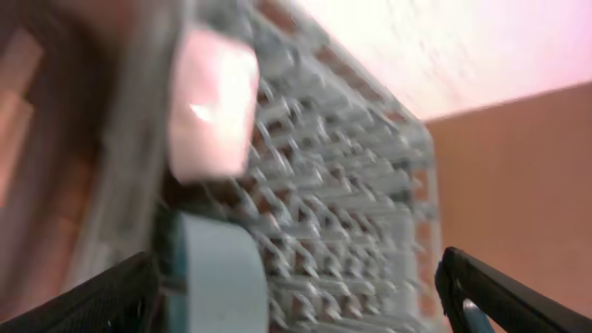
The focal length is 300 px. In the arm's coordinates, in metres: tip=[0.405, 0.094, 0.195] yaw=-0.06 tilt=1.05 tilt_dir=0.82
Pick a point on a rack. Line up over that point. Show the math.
Rack: at (351, 213)
Where the gripper would land: (95, 263)
Error right in the image ≈ 0.334 m
Error up in the image ≈ 0.075 m
Image right, in the arm's axes = (cos(yaw), sin(yaw)) = (cos(-0.06), sin(-0.06)) = (0.998, -0.060)
Image up, in the arm's axes = (-sin(yaw), cos(yaw)) = (0.060, 0.998)
Move = error right * image right + error up * image up = 0.334 * (0.998, -0.060) + 0.075 * (0.060, 0.998) = (0.338, 0.055) m
New position = tip + move = (0.405, 0.094) + (0.338, 0.055) = (0.743, 0.149) m
Length of the move = sqrt(0.338^2 + 0.055^2) = 0.342 m
Lined up before moving (within 0.02 m)? 0.342 >= 0.02, so no
